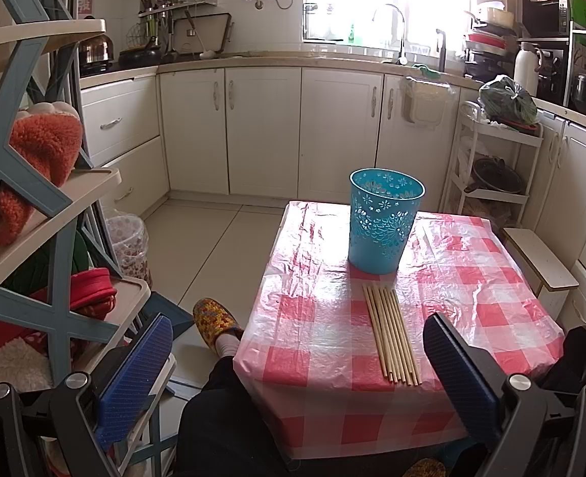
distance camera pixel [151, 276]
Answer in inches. around 46.5 inches
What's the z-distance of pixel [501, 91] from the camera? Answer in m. around 0.944 meters
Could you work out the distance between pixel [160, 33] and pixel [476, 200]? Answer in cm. around 204.6 centimeters
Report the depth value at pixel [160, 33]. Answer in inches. around 60.6 inches
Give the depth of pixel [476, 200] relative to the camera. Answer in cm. around 123.6 centimeters
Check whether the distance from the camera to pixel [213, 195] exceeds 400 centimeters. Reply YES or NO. NO
